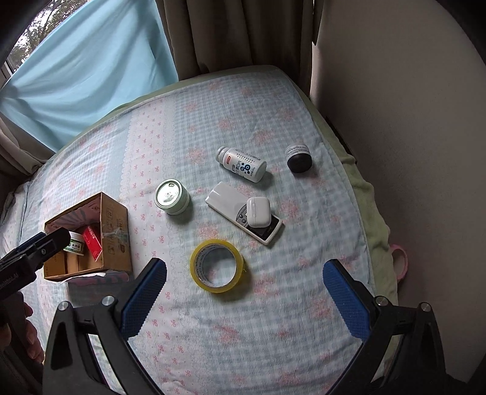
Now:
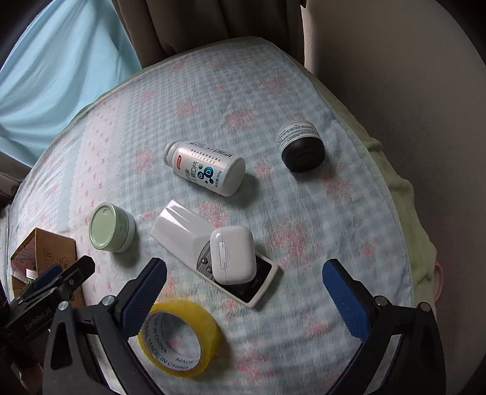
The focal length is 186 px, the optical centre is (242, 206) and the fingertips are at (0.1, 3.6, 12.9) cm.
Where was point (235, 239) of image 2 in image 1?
[261, 203]
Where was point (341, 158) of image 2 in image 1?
[322, 166]
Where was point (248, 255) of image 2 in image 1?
[268, 212]
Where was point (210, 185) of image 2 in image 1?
[247, 175]
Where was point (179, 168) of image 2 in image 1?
[228, 163]
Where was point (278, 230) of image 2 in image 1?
[283, 203]
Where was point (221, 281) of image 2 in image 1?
[252, 225]
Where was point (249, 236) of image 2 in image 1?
[268, 203]
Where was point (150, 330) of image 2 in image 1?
[198, 262]
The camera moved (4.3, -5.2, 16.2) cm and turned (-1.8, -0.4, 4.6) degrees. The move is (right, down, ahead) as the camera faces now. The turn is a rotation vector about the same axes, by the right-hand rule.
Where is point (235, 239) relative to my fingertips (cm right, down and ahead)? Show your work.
Match in image 1: (261, 203)
Lens distortion: small
With the camera's turn undone = (261, 203) rotated by (1.8, 0.4, -4.6) degrees = (262, 196)
Disparity in y = 196 - 239 = -43 px
Pixels from centre = 196 - 206 = -10 px
Depth = (focal length * move down - pixels from centre * move ahead) / disparity = (186 * (-5.2) - (-10) * 16.2) / (-43) = (-967.2 - (-162)) / (-43) = -805.2 / (-43) = 18.7 cm
Right of the camera = (x - centre x) * depth / focal length = (235 - 242) * 18.7 / 186 = -0.7 cm
Down from the camera = (y - centre y) * depth / focal length = (239 - 206) * 18.7 / 186 = 3.3 cm
Offset = (right, down, depth) - fingertips = (-0.7, 3.3, 18.7) - (0.1, 3.6, 12.9) = (-0.8, -0.3, 5.8) cm
Between the fingers? no
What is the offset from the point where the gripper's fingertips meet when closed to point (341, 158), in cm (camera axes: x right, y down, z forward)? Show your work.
Match in image 1: (322, 166)
Lens distortion: noticeable, but triangulation still works here
With the camera's turn undone = (322, 166) rotated by (1.8, 0.4, -4.6) degrees = (320, 153)
Disparity in x = 320 - 341 = -21 px
Pixels from centre = 320 - 242 = 78 px
Depth = (focal length * move right - pixels from centre * move ahead) / disparity = (186 * 4.3 - 78 * 16.2) / (-21) = (799.8 - 1263.6) / (-21) = -463.8 / (-21) = 22.1 cm
Right of the camera ~ 13.4 cm
Down from the camera ~ -6.5 cm
Offset = (right, down, depth) - fingertips = (13.4, -6.5, 22.1) - (0.1, 3.6, 12.9) = (13.3, -10.1, 9.2) cm
Between the fingers? no
